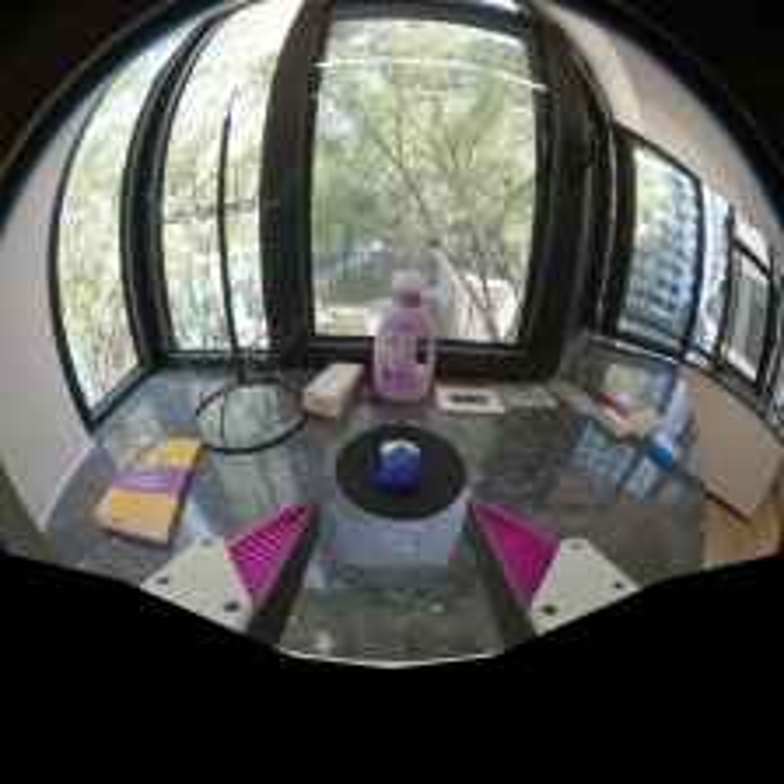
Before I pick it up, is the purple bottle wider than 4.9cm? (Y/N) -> Y
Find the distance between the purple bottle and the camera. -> 64.1cm
